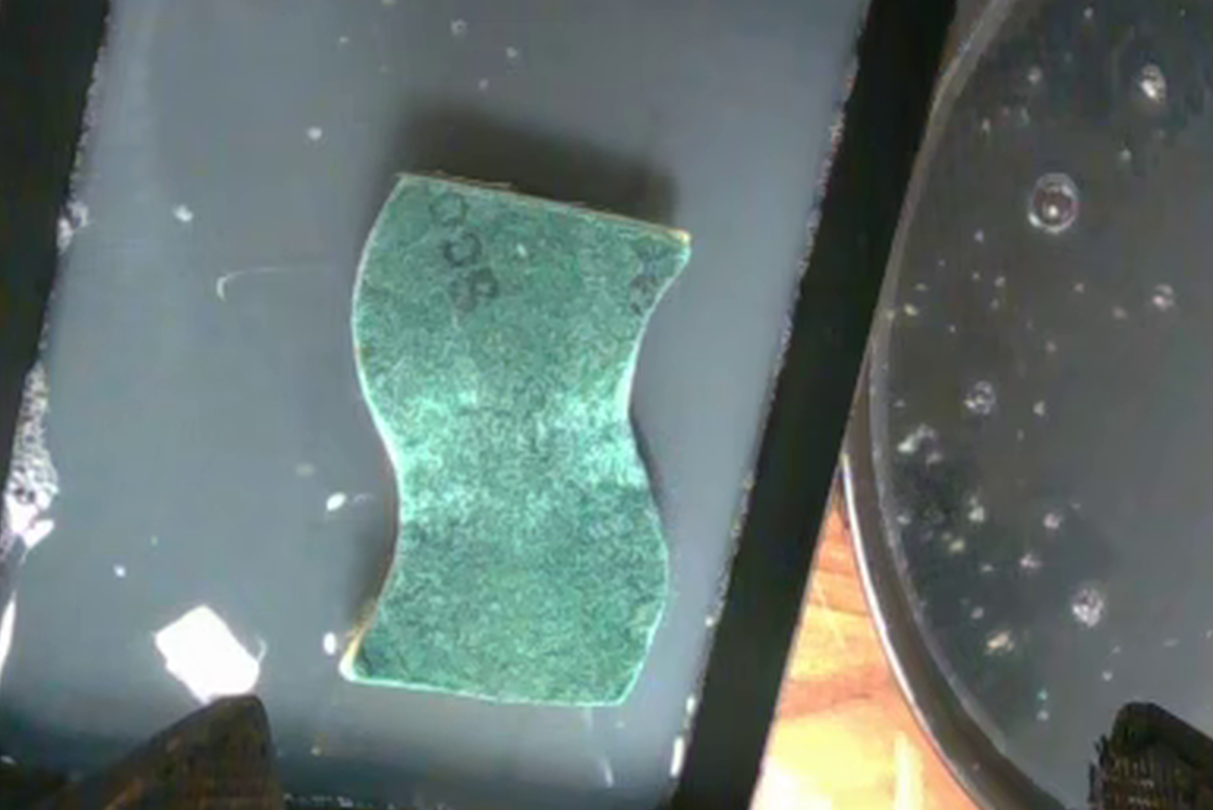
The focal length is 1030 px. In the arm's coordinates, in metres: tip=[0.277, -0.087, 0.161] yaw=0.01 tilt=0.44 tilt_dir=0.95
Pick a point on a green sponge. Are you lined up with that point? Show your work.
Green sponge: pixel (508, 439)
Where the gripper would land: (519, 475)
Error right in the image ≈ -0.002 m
Error up in the image ≈ 0.008 m
Image right, in the arm's axes = (cos(yaw), sin(yaw)) = (cos(0.01), sin(0.01)) = (1.000, 0.010)
Image up, in the arm's axes = (-sin(yaw), cos(yaw)) = (-0.010, 1.000)
Move = error right · image right + error up · image up = -0.002 · (1.000, 0.010) + 0.008 · (-0.010, 1.000) = (-0.002, 0.008) m
New position = tip + move = (0.277, -0.087) + (-0.002, 0.008) = (0.275, -0.079) m
Length of the move = √((-0.002)² + 0.008²) = 0.008 m
Lined up (within 0.02 m)? 0.008 < 0.02, so yes
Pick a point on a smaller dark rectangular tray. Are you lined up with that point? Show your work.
Smaller dark rectangular tray: pixel (146, 108)
Where the gripper would land: (519, 475)
Error right in the image ≈ -0.079 m
Error up in the image ≈ 0.081 m
Image right, in the arm's axes = (cos(yaw), sin(yaw)) = (cos(0.01), sin(0.01)) = (1.000, 0.010)
Image up, in the arm's axes = (-sin(yaw), cos(yaw)) = (-0.010, 1.000)
Move = error right · image right + error up · image up = -0.079 · (1.000, 0.010) + 0.081 · (-0.010, 1.000) = (-0.080, 0.080) m
New position = tip + move = (0.277, -0.087) + (-0.080, 0.080) = (0.197, -0.007) m
Length of the move = √((-0.080)² + 0.080²) = 0.113 m
Lined up (within 0.02 m)? 0.113 ≥ 0.02, so no
